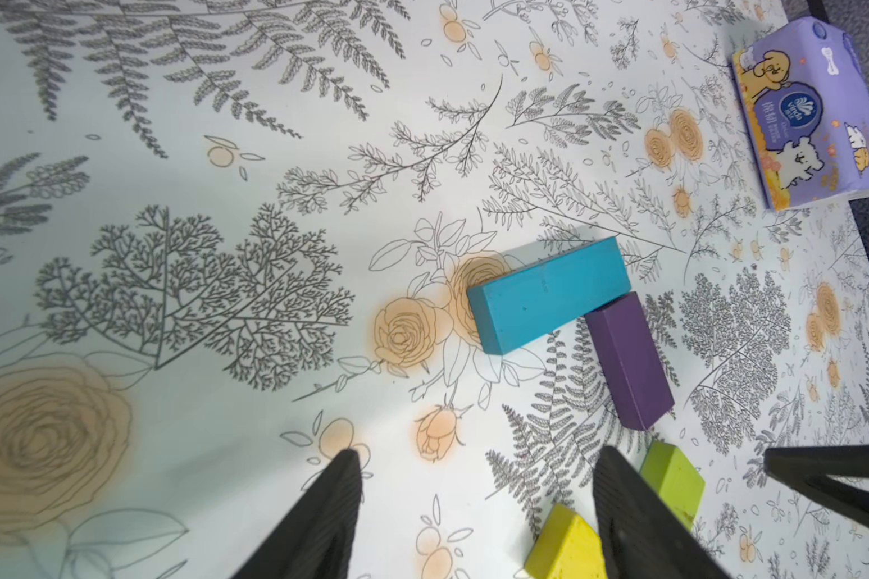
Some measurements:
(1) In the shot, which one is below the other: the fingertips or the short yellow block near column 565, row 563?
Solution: the short yellow block near column 565, row 563
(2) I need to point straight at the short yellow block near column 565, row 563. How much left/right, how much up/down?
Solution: right: 1.5 inches, then down: 3.5 inches
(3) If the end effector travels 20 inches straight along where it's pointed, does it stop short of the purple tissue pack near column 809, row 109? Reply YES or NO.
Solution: NO
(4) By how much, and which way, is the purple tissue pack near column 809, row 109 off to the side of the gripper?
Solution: right: 10.3 inches
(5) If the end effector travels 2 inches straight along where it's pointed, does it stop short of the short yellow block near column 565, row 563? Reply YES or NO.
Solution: NO
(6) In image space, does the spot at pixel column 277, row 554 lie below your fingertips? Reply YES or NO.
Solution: YES
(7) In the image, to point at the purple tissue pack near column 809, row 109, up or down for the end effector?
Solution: up
